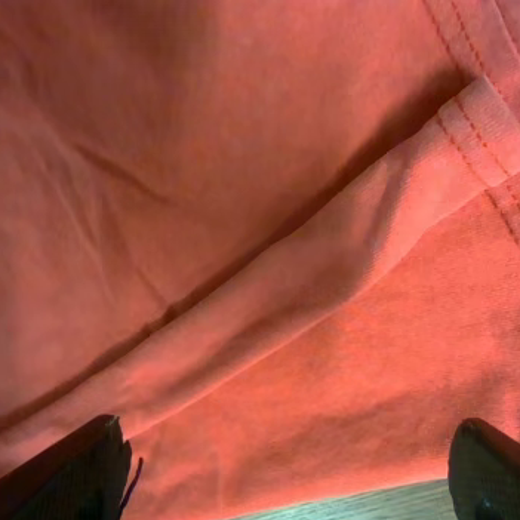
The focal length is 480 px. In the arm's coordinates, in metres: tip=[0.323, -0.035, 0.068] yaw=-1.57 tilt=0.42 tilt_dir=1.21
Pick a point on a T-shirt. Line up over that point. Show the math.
T-shirt: at (234, 221)
Going straight down, the gripper lands at: (376, 310)
Error right in the image ≈ -0.053 m
Error up in the image ≈ 0.026 m
Image right, in the arm's axes = (cos(yaw), sin(yaw)) = (cos(-1.57), sin(-1.57)) = (0.001, -1.000)
Image up, in the arm's axes = (-sin(yaw), cos(yaw)) = (1.000, 0.001)
Move = error right · image right + error up · image up = -0.053 · (0.001, -1.000) + 0.026 · (1.000, 0.001) = (0.026, 0.053) m
Target = tip + move = (0.323, -0.035) + (0.026, 0.053) = (0.349, 0.018) m
Length of the move = √(0.026² + 0.053²) = 0.059 m
Lined up before the move (within 0.02 m)? 0.059 ≥ 0.02, so no
